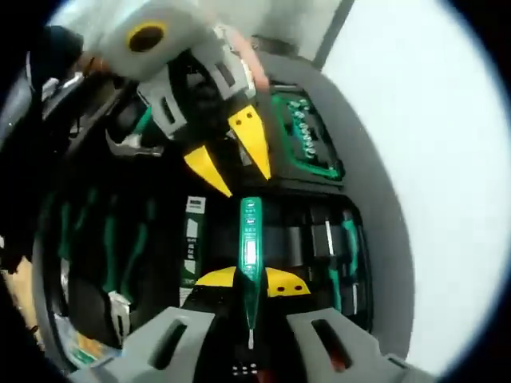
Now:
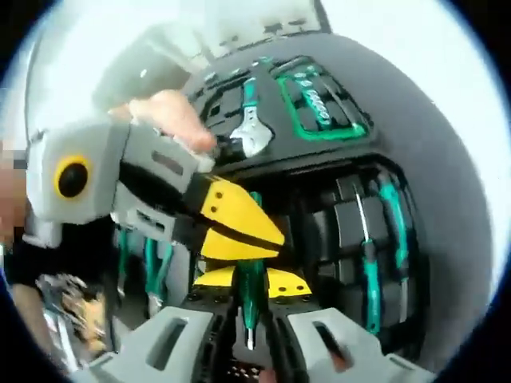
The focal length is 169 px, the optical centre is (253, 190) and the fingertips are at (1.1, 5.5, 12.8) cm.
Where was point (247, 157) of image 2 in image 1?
[244, 163]
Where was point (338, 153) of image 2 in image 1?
[318, 186]
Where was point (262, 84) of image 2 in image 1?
[260, 94]
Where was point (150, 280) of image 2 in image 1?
[112, 277]
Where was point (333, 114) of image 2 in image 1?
[317, 152]
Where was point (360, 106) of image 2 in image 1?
[337, 154]
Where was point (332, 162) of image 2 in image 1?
[313, 192]
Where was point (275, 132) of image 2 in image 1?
[270, 148]
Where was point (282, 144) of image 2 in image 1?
[276, 162]
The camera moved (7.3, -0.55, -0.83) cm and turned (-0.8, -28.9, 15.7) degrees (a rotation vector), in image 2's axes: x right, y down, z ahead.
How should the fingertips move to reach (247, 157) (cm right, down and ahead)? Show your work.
Same point in image 1: (244, 163)
Lens distortion: small
With the camera's turn undone = (244, 163) rotated by (0.8, 28.9, -15.7) degrees = (325, 149)
Shift in x = 325 − 247 = 78 px
Pixels from centre = 325 − 253 = 72 px
Depth = (focal length × move right − pixels from centre × move ahead) ÷ shift = (169 × 7.3 − 72 × (-0.83)) ÷ 78 = (1233.7 − (-59.76)) ÷ 78 = 1293.46 ÷ 78 = 16.6 cm
Right of the camera = (x − centre x) × depth ÷ focal length = (247 − 253) × 16.6 ÷ 169 = -0.6 cm
Down from the camera = (y − centre y) × depth ÷ focal length = (157 − 190) × 16.6 ÷ 169 = -3.2 cm
Offset = (right, down, depth) − fingertips = (-0.6, -3.2, 16.6) − (1.1, 5.5, 12.8) = (-1.7, -8.7, 3.8) cm
If I closed now, would that point be between the fingertips? no
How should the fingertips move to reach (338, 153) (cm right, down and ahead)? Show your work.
Same point in image 1: (318, 186)
Lens distortion: noticeable, but triangulation still works here
With the camera's turn undone = (318, 186) rotated by (0.8, 28.9, -15.7) degrees = (446, 141)
Shift in x = 446 − 338 = 108 px
Pixels from centre = 446 − 253 = 193 px
Depth = (focal length × move right − pixels from centre × move ahead) ÷ shift = (169 × 7.3 − 193 × (-0.83)) ÷ 108 = (1233.7 − (-160.19)) ÷ 108 = 1393.89 ÷ 108 = 12.9 cm
Right of the camera ≈ 7.2 cm
Down from the camera ≈ -3.2 cm
Offset = (right, down, depth) − fingertips = (7.2, -3.2, 12.9) − (1.1, 5.5, 12.8) = (6.1, -8.7, 0.1) cm
If I closed now, would that point be between the fingertips? no
